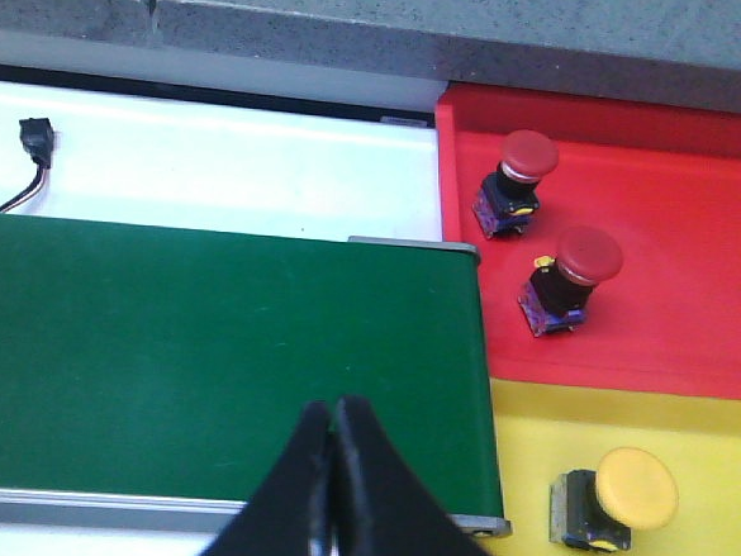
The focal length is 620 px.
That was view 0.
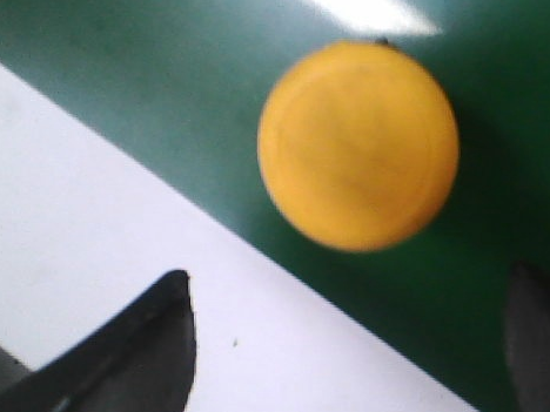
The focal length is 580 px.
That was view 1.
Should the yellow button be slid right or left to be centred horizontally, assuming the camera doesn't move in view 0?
left
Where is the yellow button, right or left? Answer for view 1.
right
